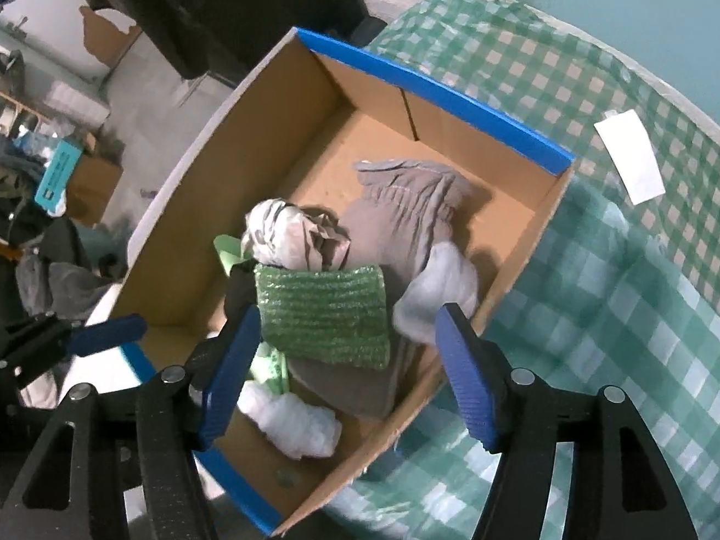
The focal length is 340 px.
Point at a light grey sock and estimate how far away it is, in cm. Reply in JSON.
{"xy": [440, 293], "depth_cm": 20.0}
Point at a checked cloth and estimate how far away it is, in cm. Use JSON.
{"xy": [606, 307], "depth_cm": 21.5}
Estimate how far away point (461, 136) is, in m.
0.230
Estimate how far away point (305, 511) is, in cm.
15.5
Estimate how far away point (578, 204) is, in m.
0.242
